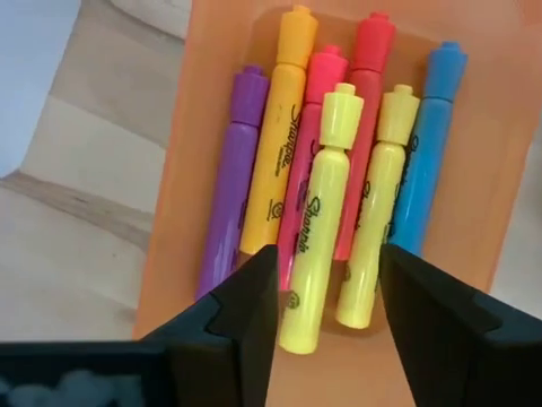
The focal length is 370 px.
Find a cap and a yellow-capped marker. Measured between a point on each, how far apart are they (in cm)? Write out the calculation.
Cap: at (342, 102), depth: about 16.6 cm
Yellow-capped marker: at (400, 103), depth: about 17.8 cm
Offset across the image: about 2.9 cm
Depth offset = 17.8 - 16.6 = 1.2 cm
Total distance = sqrt(offset across the image^2 + depth offset^2) = sqrt(2.9^2 + 1.2^2) = 3.1 cm
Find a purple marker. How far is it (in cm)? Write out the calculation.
Pixel: (250, 92)
Edges: (217, 181), (248, 186)
Size in the image = sqrt((248 - 217)^2 + (186 - 181)^2) = 31 px
Physical size: about 1.6 cm
Distance from the camera = focal length * physical size / size in the image = 370 * 1.6 / 31 = 19.1 cm
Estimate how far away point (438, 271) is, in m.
0.085
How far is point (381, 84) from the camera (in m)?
0.180
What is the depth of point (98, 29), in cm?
18.9
